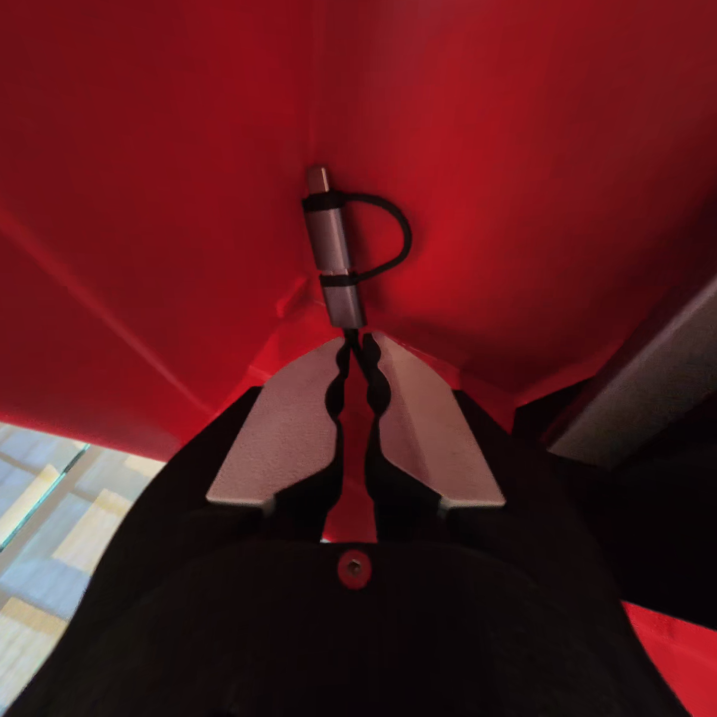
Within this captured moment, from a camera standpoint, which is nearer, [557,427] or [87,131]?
[87,131]

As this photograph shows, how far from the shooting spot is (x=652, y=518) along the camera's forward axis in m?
0.078

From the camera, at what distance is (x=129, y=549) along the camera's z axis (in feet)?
0.180

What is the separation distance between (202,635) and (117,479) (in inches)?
113.54

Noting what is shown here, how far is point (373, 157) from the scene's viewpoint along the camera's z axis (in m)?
0.089

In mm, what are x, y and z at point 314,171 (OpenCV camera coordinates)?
(-14, -59, 95)

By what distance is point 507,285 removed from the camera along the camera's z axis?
107 mm

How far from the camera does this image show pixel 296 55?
0.069 m

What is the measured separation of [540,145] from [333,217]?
2.34 inches

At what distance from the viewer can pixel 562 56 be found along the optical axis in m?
0.059

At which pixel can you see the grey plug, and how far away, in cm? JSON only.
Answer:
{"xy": [337, 256], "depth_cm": 10.8}

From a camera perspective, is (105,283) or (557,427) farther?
(557,427)

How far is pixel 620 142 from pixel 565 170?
10mm

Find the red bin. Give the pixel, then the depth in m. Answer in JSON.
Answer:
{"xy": [155, 155], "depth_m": 0.053}

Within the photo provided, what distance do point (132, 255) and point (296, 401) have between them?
2.03 inches

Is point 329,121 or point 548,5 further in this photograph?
point 329,121

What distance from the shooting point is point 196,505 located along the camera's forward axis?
0.062 m

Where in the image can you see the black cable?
[352, 341]

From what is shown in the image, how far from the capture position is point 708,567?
0.065 meters

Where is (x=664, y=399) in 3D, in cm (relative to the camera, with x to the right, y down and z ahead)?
(7.5, 1.0, 7.4)
